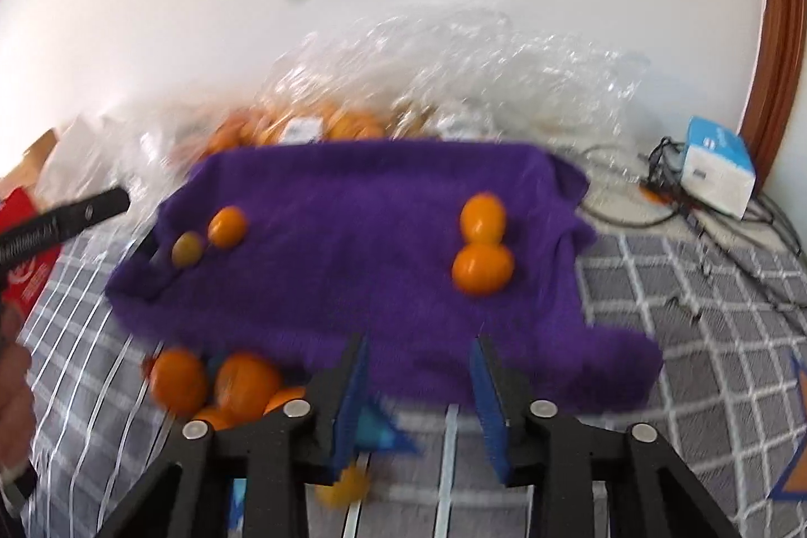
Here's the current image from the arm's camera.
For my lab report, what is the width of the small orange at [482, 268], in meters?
about 0.036 meters

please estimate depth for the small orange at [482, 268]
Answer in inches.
about 7.7 inches

